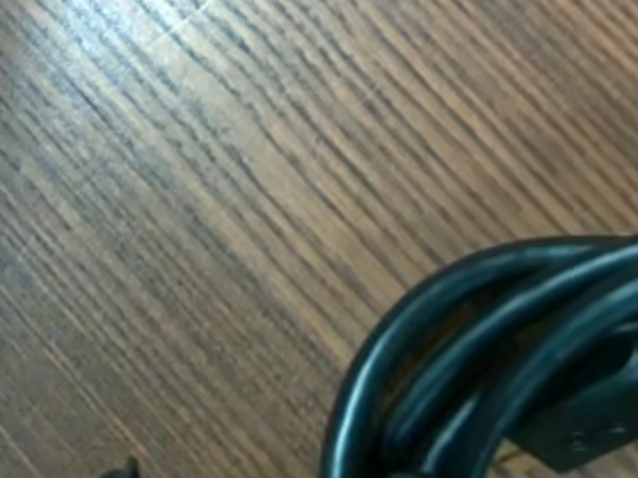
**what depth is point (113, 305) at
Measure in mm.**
Maybe 113 millimeters.

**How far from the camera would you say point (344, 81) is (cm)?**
Roughly 11.5 centimeters from the viewpoint.

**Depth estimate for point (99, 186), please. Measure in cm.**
About 11.4 centimeters.

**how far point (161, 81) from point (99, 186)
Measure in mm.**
Straight line: 19 millimeters.

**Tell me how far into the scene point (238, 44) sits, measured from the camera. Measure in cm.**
About 11.5 centimeters.

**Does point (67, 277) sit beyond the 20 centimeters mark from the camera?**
No.

